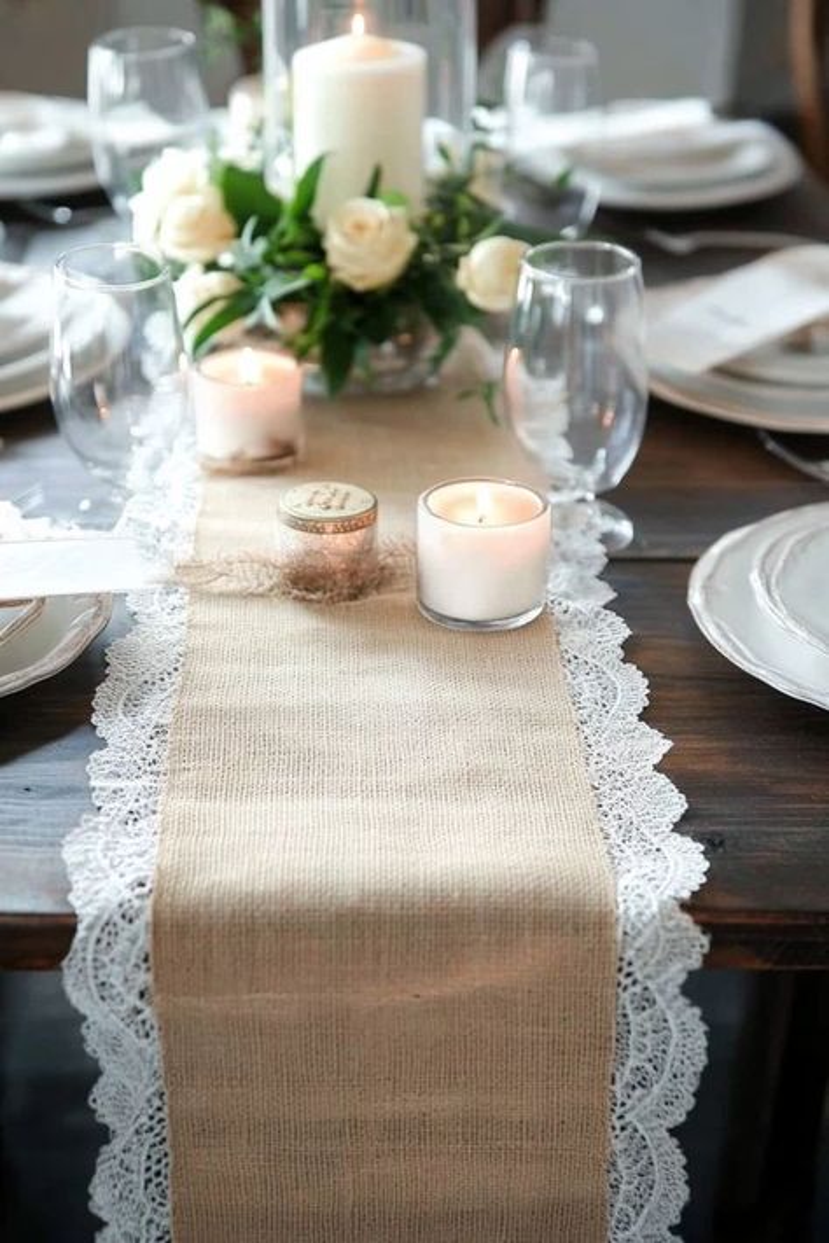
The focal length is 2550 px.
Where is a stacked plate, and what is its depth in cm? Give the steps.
Position in the image: (668, 156)
Edges: (522, 156), (801, 163)
Size in the image = sqrt((801 - 522)**2 + (163 - 156)**2) = 279 px
True size ~ 19.8 cm
Depth = focal length * true size / size in the image = 2550 * 19.8 / 279 = 181.0 cm
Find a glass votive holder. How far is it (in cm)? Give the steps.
Position in the image: (483, 553)
Edges: (480, 628), (487, 479)
Size in the image = sqrt((487 - 480)**2 + (628 - 479)**2) = 149 px
True size ~ 7.2 cm
Depth = focal length * true size / size in the image = 2550 * 7.2 / 149 = 123.2 cm
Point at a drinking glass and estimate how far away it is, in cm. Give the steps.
Position in the image: (581, 371)
Edges: (574, 242), (609, 549)
Size in the image = sqrt((609 - 574)**2 + (549 - 242)**2) = 309 px
True size ~ 15.8 cm
Depth = focal length * true size / size in the image = 2550 * 15.8 / 309 = 130.4 cm
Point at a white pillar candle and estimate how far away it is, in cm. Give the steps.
Position in the image: (361, 114)
Edges: (357, 14), (362, 193)
Size in the image = sqrt((362 - 357)**2 + (193 - 14)**2) = 179 px
True size ~ 10.1 cm
Depth = focal length * true size / size in the image = 2550 * 10.1 / 179 = 143.9 cm
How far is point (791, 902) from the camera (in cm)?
108.4
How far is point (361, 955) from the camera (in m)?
1.078
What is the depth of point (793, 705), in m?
1.194
